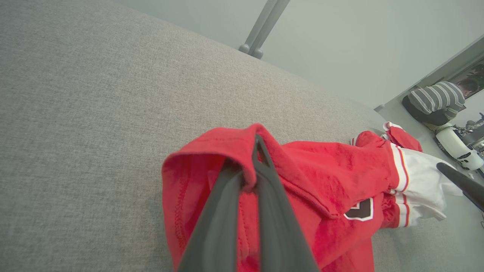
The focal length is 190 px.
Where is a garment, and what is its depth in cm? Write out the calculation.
Pixel: (441, 96)
Edges: (433, 111), (440, 81)
Apparent size = sqrt((440 - 433)^2 + (111 - 81)^2) = 31 px
True size ≈ 34.1 cm
Distance = focal length * true size / apparent size = 190 * 34.1 / 31 = 209.0 cm
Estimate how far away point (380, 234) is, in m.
0.245
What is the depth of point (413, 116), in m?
2.182
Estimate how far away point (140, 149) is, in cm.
15.7
